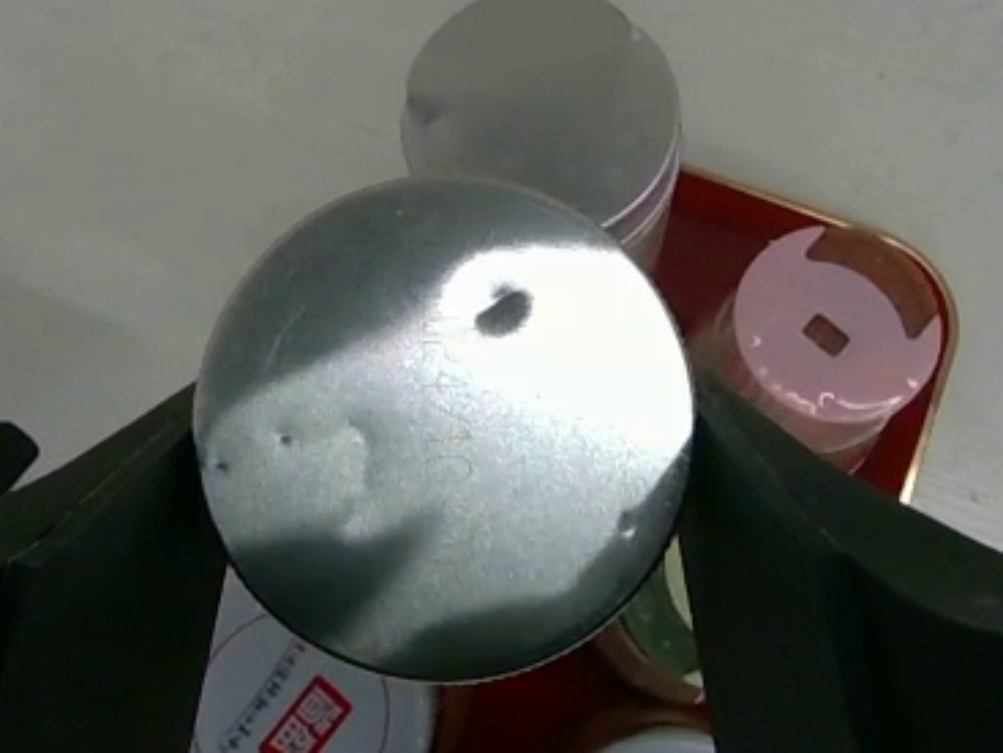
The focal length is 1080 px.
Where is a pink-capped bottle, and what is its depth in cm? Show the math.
Position in the image: (827, 334)
Endpoints: (747, 268), (915, 395)
Apparent size = sqrt((915 - 747)^2 + (395 - 268)^2) = 211 px
Actual size: about 4.6 cm
Distance = focal length * actual size / apparent size = 1080 * 4.6 / 211 = 23.5 cm
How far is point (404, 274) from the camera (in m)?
0.120
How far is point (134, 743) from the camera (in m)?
0.106
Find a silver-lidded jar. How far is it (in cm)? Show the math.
Position in the image: (543, 94)
Endpoints: (421, 51), (679, 156)
Apparent size = sqrt((679 - 421)^2 + (156 - 51)^2) = 279 px
Actual size: about 5.8 cm
Distance = focal length * actual size / apparent size = 1080 * 5.8 / 279 = 22.5 cm
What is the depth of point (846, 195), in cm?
36.7
